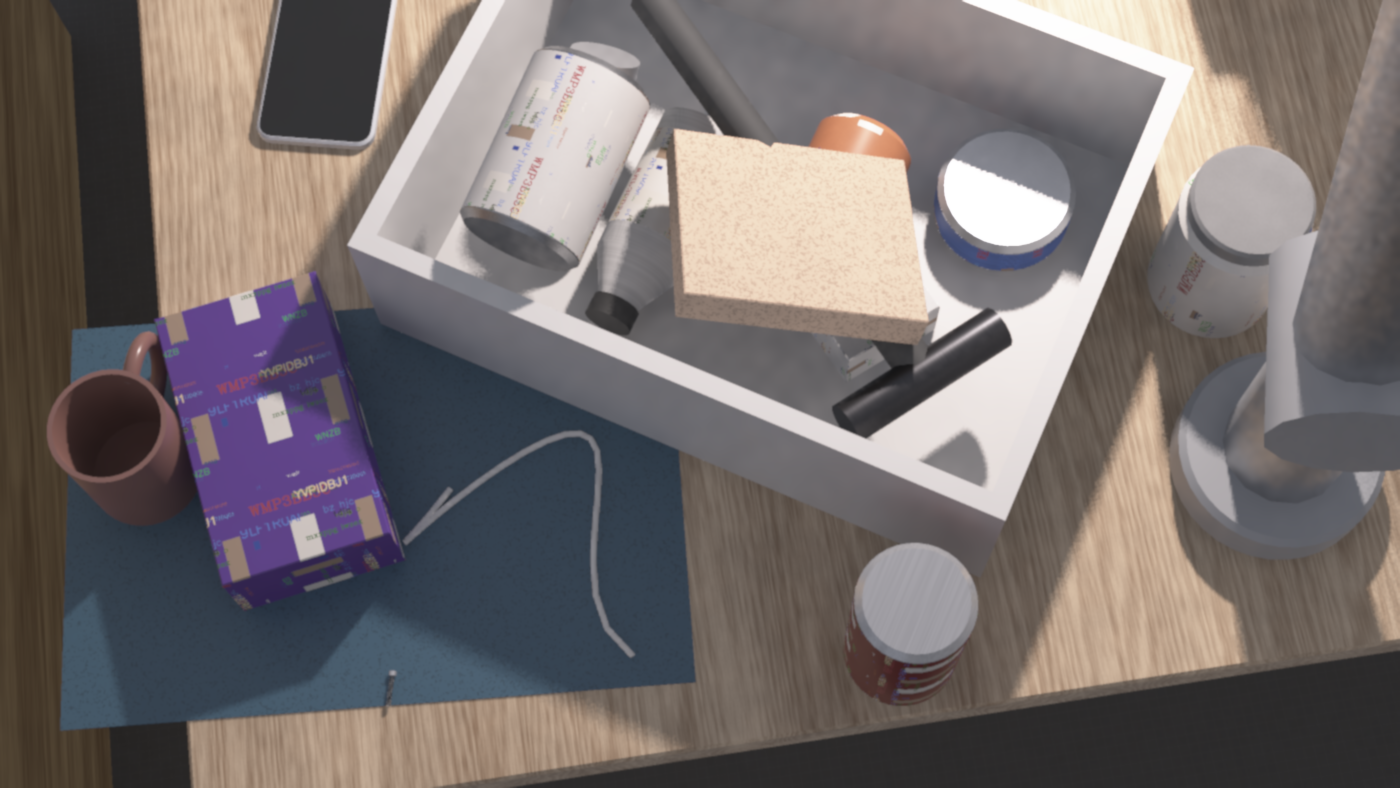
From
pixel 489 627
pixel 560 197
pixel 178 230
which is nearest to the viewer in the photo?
pixel 560 197

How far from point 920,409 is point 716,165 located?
0.648ft

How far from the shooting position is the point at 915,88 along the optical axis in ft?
4.418

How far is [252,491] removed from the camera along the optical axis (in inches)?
47.30

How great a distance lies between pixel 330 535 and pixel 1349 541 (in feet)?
1.967

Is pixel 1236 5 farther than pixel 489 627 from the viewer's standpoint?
Yes

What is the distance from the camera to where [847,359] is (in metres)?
1.245

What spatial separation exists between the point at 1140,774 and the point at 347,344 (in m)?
0.891

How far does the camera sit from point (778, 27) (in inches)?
53.52

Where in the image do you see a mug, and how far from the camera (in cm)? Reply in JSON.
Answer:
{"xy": [121, 436], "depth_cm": 127.3}

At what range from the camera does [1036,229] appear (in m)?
1.274

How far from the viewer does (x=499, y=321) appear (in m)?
1.193

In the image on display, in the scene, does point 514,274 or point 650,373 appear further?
point 514,274

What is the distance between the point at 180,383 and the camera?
122.4cm

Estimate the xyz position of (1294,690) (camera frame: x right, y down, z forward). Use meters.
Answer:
(0.529, 0.264, 1.861)

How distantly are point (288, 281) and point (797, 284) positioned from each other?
30.8cm

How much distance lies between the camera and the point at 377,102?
4.413 ft

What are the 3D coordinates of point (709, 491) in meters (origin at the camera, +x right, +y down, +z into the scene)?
(0.006, 0.059, 1.261)
